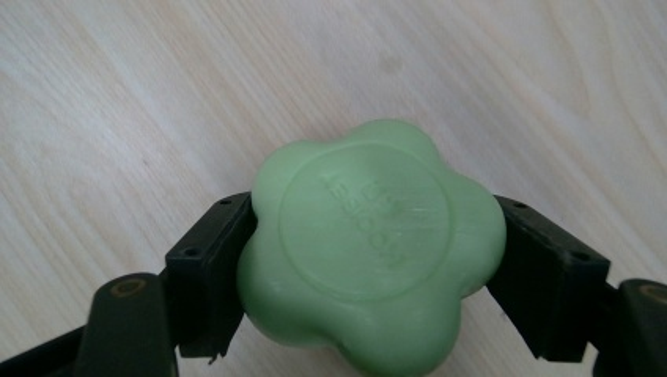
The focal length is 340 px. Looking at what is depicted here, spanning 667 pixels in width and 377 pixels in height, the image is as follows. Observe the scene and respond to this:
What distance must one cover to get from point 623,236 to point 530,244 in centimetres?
9.5

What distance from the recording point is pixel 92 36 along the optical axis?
0.392 ft

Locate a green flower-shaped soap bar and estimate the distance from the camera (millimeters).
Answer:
(370, 244), 69 millimeters

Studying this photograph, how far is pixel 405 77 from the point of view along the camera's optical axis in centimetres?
12.7

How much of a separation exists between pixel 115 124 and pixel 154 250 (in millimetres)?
47

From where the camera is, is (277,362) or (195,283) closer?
(195,283)

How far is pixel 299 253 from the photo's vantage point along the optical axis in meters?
0.070

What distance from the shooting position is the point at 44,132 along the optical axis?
0.389 ft

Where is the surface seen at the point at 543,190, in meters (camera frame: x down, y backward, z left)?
(0.001, -0.132, -0.082)

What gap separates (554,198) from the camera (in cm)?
13.2

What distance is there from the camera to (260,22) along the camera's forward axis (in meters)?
0.124

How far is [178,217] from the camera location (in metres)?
0.122

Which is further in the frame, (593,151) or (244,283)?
(593,151)

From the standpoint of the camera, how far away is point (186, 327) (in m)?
0.067

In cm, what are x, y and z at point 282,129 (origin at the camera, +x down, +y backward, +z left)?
(-2.1, -12.4, 1.8)

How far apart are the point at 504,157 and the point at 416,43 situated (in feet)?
0.180
